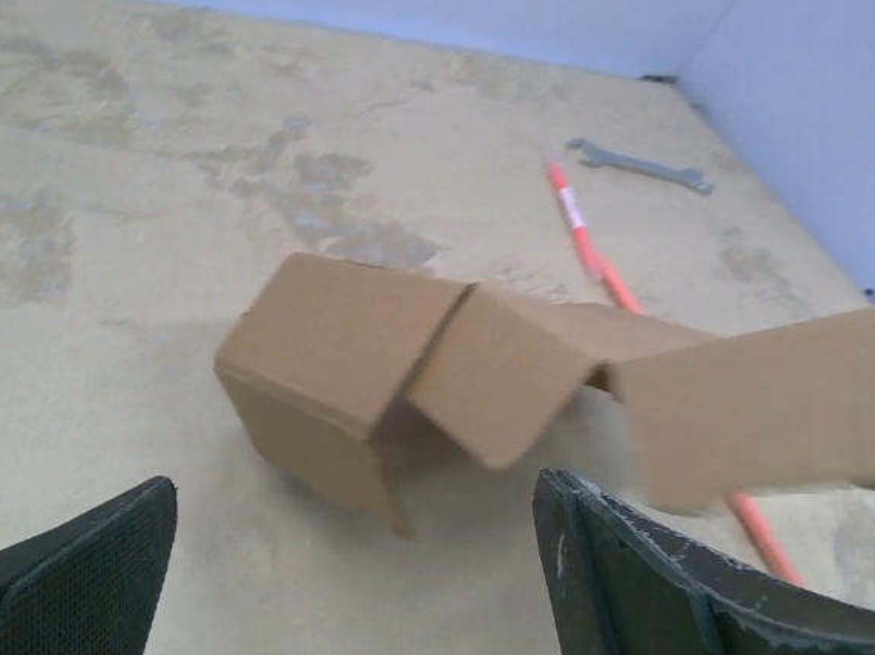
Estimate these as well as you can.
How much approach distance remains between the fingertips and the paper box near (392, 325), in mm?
76
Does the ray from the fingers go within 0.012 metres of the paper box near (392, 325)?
no
